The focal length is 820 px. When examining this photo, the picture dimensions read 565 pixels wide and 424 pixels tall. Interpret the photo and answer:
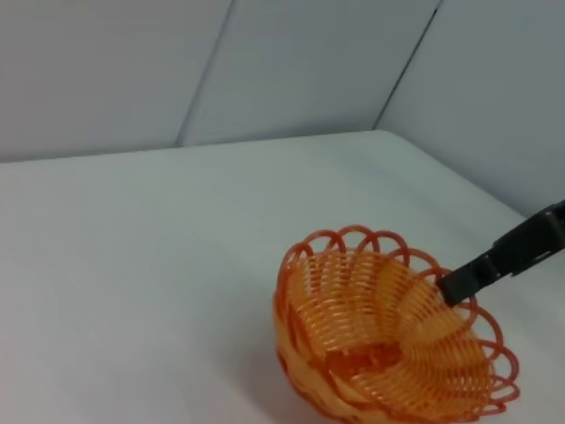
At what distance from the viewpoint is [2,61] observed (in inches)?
20.46

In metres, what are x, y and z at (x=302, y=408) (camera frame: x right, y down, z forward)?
(0.012, 0.115, 0.479)

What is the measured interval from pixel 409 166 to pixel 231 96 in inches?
11.29

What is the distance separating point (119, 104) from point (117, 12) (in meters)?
0.081

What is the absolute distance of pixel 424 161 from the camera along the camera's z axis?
992 mm

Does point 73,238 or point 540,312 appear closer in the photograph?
point 73,238

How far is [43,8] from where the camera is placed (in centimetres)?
52.1

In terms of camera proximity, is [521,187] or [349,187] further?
[521,187]

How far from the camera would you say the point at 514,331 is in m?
0.689

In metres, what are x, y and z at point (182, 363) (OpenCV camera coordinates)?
(-0.057, 0.087, 0.466)

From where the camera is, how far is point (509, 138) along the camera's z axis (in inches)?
37.62

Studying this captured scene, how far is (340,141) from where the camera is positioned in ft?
3.038

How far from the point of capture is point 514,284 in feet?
2.557

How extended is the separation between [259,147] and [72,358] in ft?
1.349

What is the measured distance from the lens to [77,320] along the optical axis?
0.459 meters

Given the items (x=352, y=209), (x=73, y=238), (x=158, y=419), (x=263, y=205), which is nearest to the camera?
(x=158, y=419)

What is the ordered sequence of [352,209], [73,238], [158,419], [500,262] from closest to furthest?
[158,419] → [500,262] → [73,238] → [352,209]

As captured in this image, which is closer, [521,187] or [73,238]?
[73,238]

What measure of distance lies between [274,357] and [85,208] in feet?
0.561

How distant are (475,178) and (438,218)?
164mm

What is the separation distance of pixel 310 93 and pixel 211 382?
45.2 cm

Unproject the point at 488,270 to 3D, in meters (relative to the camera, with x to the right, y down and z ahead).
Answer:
(0.119, 0.034, 0.479)

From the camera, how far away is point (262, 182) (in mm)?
735
